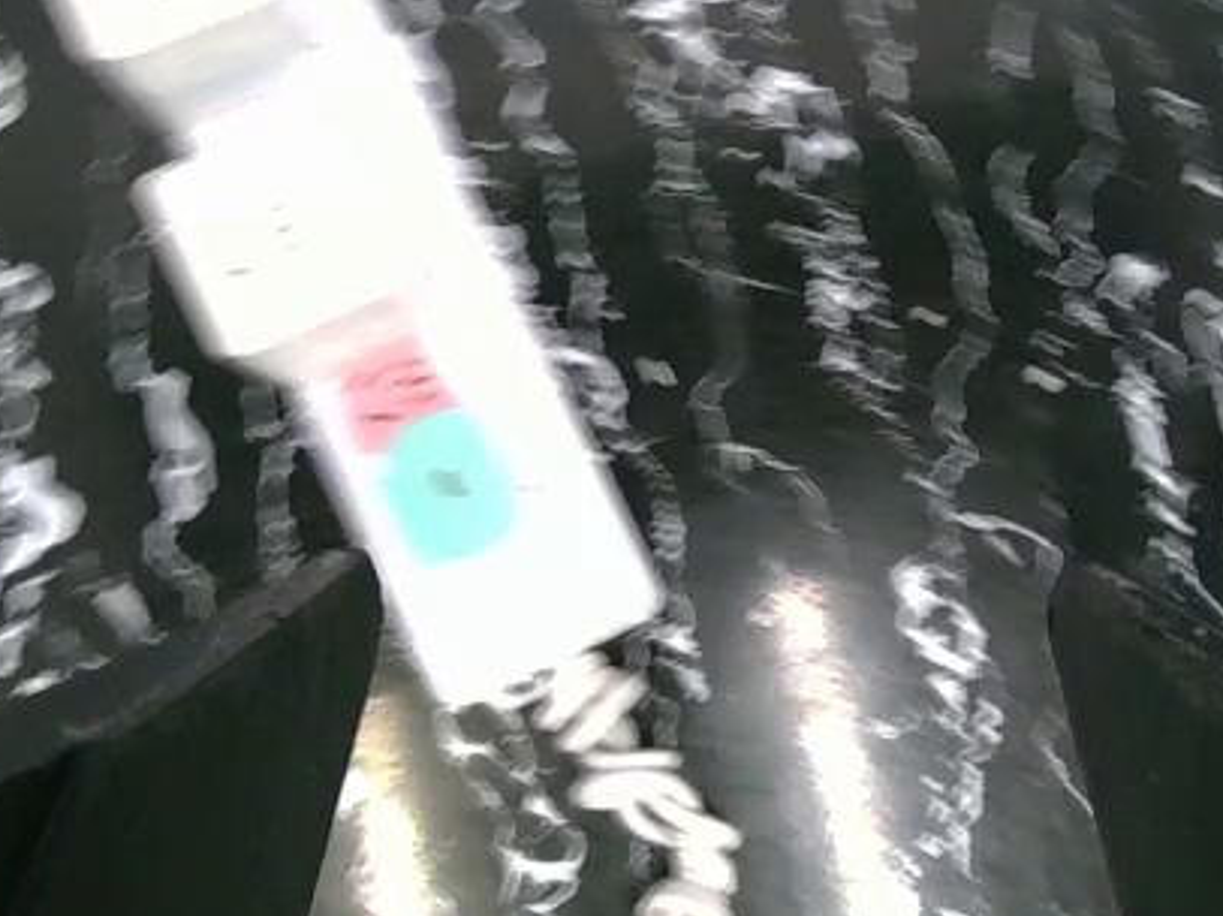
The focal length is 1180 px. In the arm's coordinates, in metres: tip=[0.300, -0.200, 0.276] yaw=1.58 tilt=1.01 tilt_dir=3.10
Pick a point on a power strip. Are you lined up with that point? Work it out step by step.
Power strip: pixel (320, 236)
Spot straight below the gripper: (651, 600)
Offset right in the image ≈ -0.097 m
Offset up in the image ≈ 0.098 m
Image right, in the arm's axes = (cos(yaw), sin(yaw)) = (cos(1.58), sin(1.58)) = (-0.009, 1.000)
Image up, in the arm's axes = (-sin(yaw), cos(yaw)) = (-1.000, -0.009)
Move = offset right × image right + offset up × image up = -0.097 × (-0.009, 1.000) + 0.098 × (-1.000, -0.009) = (-0.097, -0.098) m
Target = tip + move = (0.300, -0.200) + (-0.097, -0.098) = (0.203, -0.298) m
Distance to move = √((-0.097)² + (-0.098)²) = 0.138 m
Lined up (within 0.02 m)? 0.138 ≥ 0.02, so no
